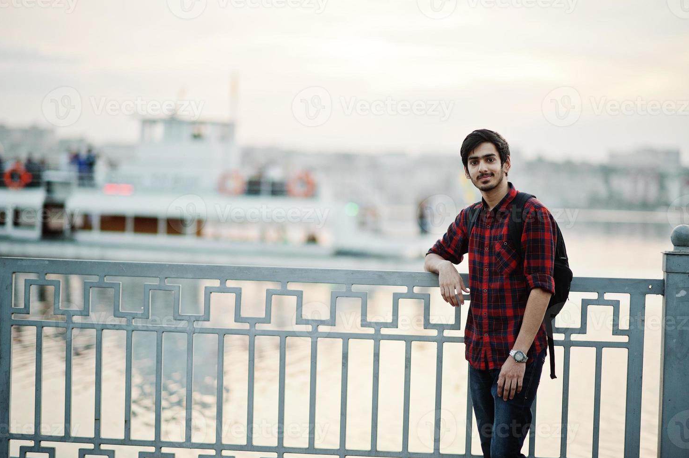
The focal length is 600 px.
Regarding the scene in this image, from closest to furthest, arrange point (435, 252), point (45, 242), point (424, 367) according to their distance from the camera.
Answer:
point (435, 252), point (424, 367), point (45, 242)

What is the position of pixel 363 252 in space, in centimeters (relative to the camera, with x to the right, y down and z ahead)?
(51, 63, 1631)

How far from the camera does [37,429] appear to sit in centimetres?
282

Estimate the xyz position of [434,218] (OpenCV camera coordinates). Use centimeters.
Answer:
(337, -40, 2265)

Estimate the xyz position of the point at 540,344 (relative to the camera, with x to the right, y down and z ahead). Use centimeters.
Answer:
(74, 44, 229)

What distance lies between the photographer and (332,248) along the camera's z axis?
1619 centimetres

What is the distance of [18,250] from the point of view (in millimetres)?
16992

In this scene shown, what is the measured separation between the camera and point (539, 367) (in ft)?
7.58

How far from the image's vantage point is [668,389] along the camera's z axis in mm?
2649

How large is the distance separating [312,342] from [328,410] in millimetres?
3430

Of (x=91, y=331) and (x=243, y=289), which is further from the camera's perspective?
(x=243, y=289)

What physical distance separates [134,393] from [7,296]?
3718 millimetres

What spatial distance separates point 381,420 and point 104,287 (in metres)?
3.62

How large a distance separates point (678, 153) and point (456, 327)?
59638 mm

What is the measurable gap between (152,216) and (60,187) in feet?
10.4

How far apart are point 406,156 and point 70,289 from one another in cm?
5647

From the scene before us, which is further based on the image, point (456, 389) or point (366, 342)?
point (366, 342)

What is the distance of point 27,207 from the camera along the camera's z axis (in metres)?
18.0

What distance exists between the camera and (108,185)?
57.9 feet

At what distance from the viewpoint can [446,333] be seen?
1112 centimetres

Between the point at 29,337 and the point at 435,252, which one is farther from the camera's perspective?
the point at 29,337

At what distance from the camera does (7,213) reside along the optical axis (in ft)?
57.6

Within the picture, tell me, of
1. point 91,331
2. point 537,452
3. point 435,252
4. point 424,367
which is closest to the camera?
point 435,252
